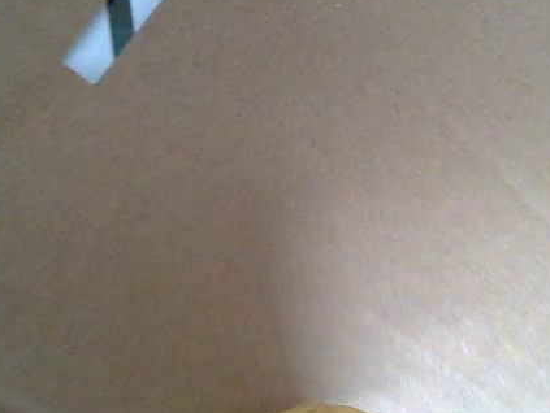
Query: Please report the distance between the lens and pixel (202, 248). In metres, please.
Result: 0.096 m.
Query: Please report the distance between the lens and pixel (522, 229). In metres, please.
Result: 0.119 m.
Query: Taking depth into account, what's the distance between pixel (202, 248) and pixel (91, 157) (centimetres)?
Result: 2.4 cm.
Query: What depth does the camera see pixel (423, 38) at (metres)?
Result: 0.109 m.
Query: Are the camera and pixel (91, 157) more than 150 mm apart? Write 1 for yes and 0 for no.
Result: 0
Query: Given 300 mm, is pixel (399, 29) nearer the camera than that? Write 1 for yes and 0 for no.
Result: 1
